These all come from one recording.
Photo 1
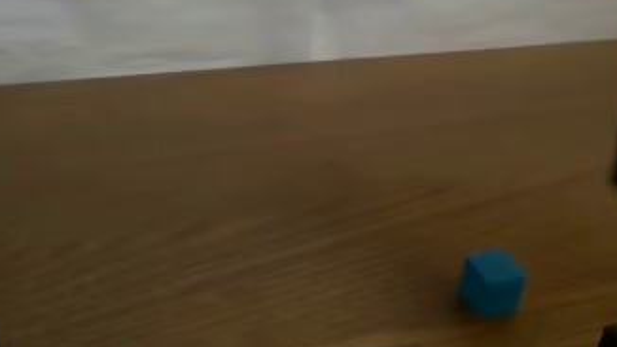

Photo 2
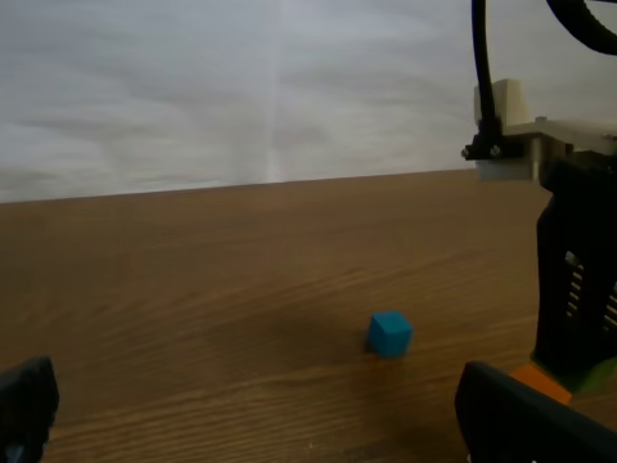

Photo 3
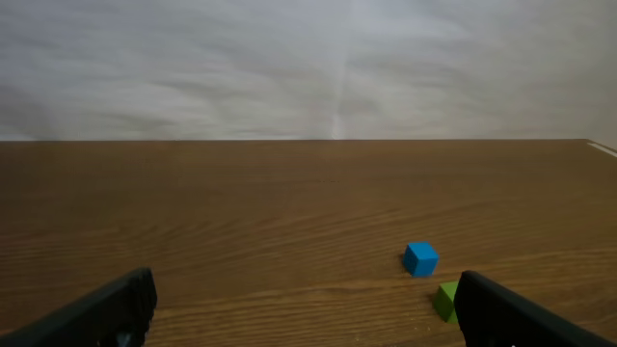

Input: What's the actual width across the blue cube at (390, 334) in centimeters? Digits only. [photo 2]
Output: 3.5
